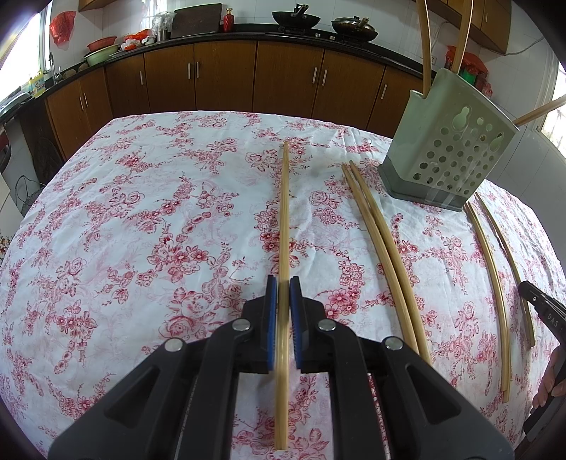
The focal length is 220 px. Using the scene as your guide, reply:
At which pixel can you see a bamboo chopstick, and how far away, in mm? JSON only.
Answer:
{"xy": [283, 212], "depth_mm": 159}

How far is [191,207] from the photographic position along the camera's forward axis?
158 millimetres

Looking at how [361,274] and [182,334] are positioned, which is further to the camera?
[361,274]

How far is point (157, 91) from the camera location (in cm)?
102.4

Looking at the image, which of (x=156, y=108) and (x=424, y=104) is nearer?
(x=424, y=104)

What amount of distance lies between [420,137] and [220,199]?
178 mm

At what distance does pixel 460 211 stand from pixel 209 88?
1360 millimetres

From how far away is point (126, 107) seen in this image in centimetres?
107.5

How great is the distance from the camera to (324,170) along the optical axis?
0.684 ft

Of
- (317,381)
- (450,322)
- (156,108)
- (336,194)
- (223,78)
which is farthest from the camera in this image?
(156,108)

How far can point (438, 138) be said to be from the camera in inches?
5.52

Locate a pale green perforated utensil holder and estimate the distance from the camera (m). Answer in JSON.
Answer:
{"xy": [449, 151], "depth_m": 0.148}

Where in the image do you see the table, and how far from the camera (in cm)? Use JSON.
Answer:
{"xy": [141, 212], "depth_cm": 14.8}

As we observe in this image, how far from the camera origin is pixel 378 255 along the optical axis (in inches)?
5.90

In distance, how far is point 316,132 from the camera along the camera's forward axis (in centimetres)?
26.3

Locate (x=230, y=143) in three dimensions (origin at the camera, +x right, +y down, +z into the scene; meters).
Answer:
(-0.056, -0.096, 0.221)

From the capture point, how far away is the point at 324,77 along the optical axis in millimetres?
989

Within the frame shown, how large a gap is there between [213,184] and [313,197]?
86 millimetres

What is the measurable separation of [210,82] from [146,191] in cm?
124.3

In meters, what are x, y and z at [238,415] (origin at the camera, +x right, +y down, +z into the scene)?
(-0.021, 0.092, 0.078)
